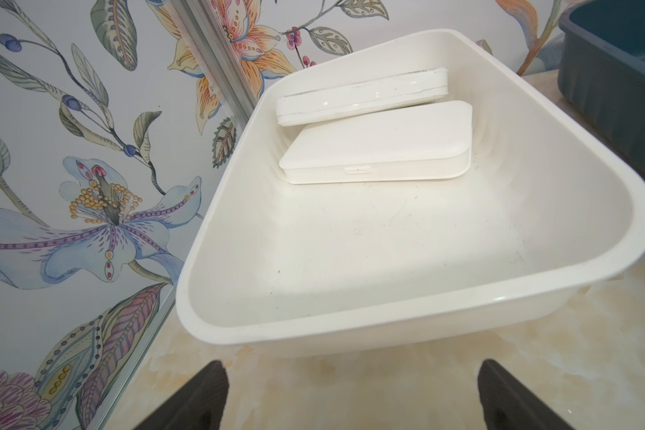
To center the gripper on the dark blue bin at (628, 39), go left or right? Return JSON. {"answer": "right"}
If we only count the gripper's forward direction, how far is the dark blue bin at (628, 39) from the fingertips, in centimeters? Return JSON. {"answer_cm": 26.4}
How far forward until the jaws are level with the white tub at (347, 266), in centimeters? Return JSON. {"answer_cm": 11.5}
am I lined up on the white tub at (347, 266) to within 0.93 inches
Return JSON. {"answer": false}
